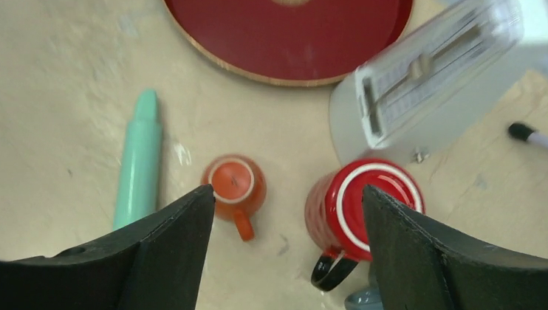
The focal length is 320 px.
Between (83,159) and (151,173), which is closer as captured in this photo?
(151,173)

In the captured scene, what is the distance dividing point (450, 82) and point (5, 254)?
0.389 meters

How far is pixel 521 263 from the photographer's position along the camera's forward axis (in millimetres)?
58

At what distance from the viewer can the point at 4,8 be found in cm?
34.8

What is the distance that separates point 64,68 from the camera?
33.8 cm

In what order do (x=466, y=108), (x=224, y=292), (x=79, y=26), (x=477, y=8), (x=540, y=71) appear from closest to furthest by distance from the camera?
(x=477, y=8) < (x=466, y=108) < (x=224, y=292) < (x=79, y=26) < (x=540, y=71)

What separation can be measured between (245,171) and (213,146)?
7.3 cm

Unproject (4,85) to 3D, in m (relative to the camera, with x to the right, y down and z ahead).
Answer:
(-0.268, -0.070, 0.329)

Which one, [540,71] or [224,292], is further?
[540,71]

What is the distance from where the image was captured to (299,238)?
12.51 inches

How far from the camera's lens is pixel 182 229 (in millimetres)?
105

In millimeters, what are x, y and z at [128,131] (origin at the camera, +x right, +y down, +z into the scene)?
(-133, -22, 301)

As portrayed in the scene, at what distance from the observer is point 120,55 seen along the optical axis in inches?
13.65

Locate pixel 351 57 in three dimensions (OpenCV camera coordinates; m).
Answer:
(0.090, -0.113, 0.364)

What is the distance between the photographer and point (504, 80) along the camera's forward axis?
19.0cm

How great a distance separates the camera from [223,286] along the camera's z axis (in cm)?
30.2

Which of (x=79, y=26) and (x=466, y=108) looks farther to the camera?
(x=79, y=26)

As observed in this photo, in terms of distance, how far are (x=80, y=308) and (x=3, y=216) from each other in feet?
1.062

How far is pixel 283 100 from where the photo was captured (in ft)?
1.149

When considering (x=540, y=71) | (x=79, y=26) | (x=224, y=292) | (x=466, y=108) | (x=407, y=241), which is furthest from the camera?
(x=540, y=71)

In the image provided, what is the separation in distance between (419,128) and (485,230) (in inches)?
6.96

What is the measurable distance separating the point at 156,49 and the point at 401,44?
252mm

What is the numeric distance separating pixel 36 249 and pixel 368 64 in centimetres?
34.4
